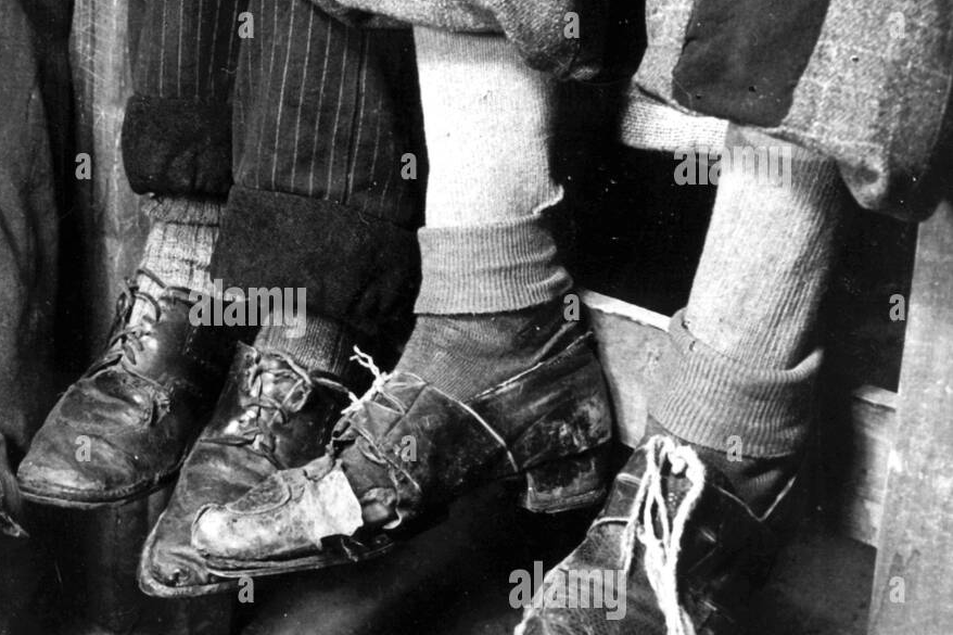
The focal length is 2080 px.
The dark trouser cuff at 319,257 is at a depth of 1.223 m.
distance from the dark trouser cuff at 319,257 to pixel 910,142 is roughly 0.354 m
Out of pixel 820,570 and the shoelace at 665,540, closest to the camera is the shoelace at 665,540.
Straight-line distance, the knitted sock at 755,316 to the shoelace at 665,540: 0.128 m.
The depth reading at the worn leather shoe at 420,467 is 1.159 m.
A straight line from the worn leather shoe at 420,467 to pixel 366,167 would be 0.192 m long.
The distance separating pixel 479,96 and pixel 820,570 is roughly 0.539 m.
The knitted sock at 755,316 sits 1.105 m from the camera.
